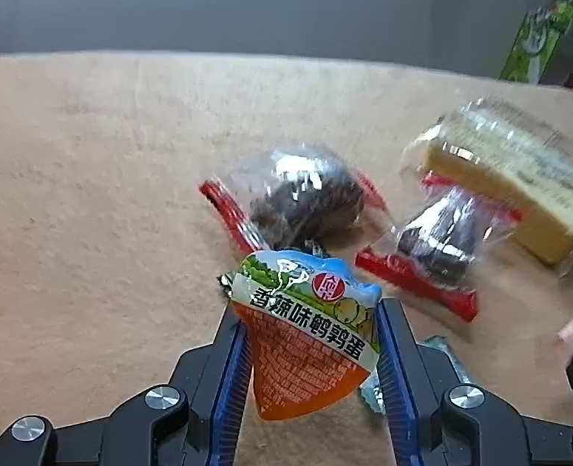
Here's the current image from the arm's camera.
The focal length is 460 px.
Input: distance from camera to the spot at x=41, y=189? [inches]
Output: 7.7in
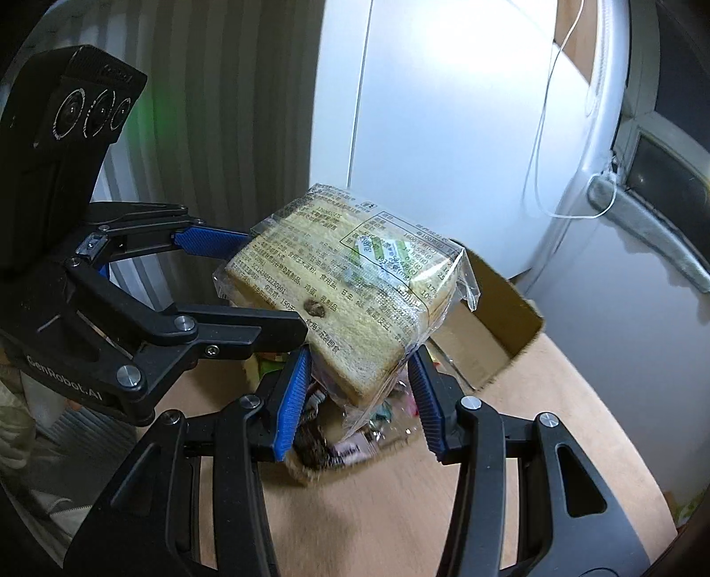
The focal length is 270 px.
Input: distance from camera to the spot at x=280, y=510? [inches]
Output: 5.4in
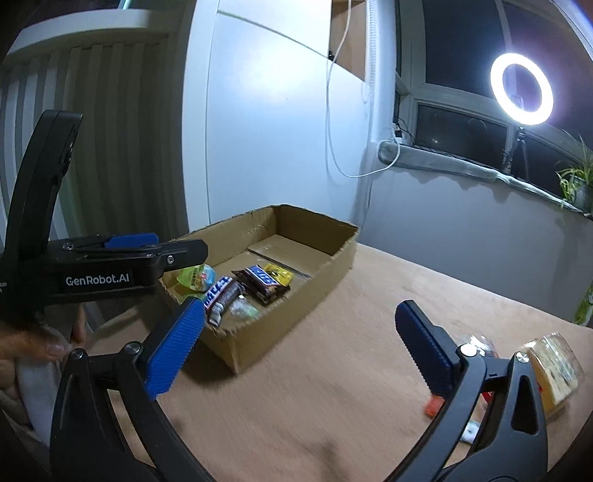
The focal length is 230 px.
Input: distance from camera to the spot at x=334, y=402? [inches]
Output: 6.1in
